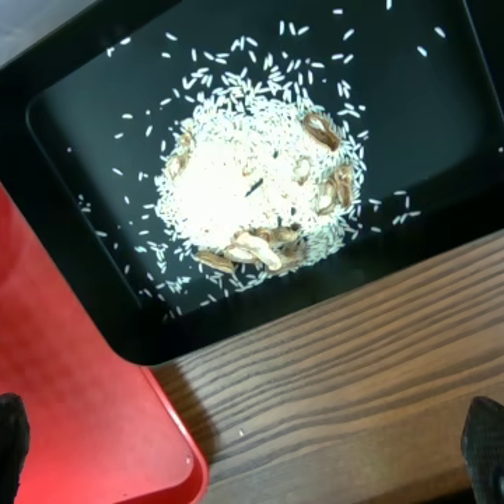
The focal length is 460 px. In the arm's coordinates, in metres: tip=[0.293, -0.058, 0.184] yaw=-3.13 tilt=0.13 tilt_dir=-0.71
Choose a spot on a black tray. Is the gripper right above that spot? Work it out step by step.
Black tray: pixel (468, 146)
Where the gripper would land: (277, 205)
Gap right in the image ≈ 0.104 m
Gap up in the image ≈ 0.037 m
Image right, in the arm's axes = (cos(yaw), sin(yaw)) = (cos(-3.13), sin(-3.13)) = (-1.000, -0.012)
Image up, in the arm's axes = (-sin(yaw), cos(yaw)) = (0.012, -1.000)
Move = gap right · image right + gap up · image up = 0.104 · (-1.000, -0.012) + 0.037 · (0.012, -1.000) = (-0.104, -0.038) m
New position = tip + move = (0.293, -0.058) + (-0.104, -0.038) = (0.189, -0.096) m
Length of the move = √((-0.104)² + (-0.038)²) = 0.111 m
Lined up (within 0.02 m)? 0.111 ≥ 0.02, so no
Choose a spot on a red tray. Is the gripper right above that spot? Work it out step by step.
Red tray: pixel (17, 343)
Where the gripper would land: (277, 205)
Gap right in the image ≈ -0.190 m
Gap up in the image ≈ -0.114 m
Image right, in the arm's axes = (cos(yaw), sin(yaw)) = (cos(-3.13), sin(-3.13)) = (-1.000, -0.012)
Image up, in the arm's axes = (-sin(yaw), cos(yaw)) = (0.012, -1.000)
Move = gap right · image right + gap up · image up = -0.190 · (-1.000, -0.012) + (-0.114) · (0.012, -1.000) = (0.189, 0.116) m
New position = tip + move = (0.293, -0.058) + (0.189, 0.116) = (0.482, 0.058) m
Length of the move = √(0.189² + 0.116²) = 0.222 m
Lined up (within 0.02 m)? 0.222 ≥ 0.02, so no
